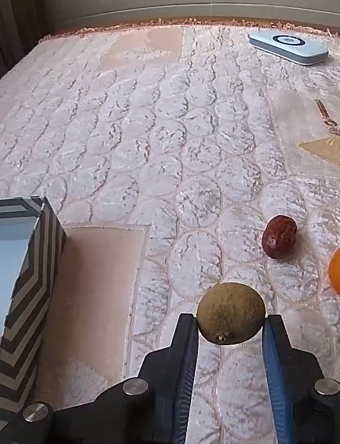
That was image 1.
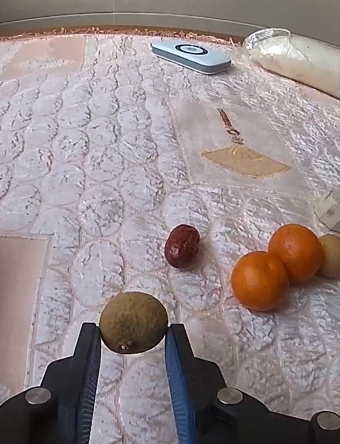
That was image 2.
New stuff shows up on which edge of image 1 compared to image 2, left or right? left
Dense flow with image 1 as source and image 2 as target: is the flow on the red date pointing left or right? left
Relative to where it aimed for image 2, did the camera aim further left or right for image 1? left
